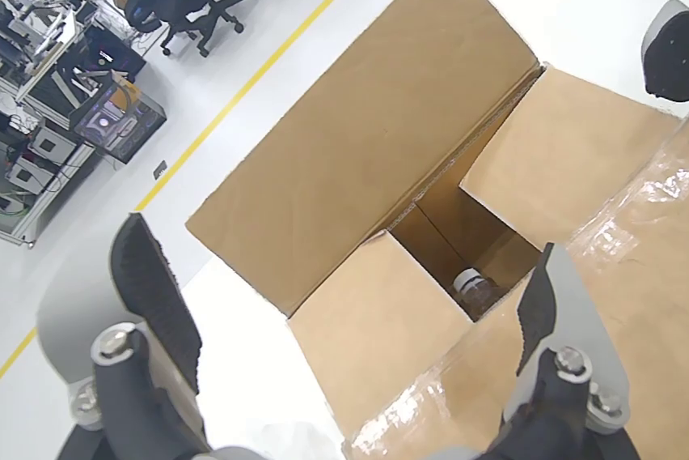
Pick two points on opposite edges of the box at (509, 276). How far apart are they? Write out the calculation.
Actual size ≈ 30.0 cm
Endpoints: (347, 453), (661, 112)
Apparent size = √((661 - 347)² + (453 - 112)²) = 464 px
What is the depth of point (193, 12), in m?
2.729
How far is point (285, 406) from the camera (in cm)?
48.6
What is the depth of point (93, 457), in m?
0.074
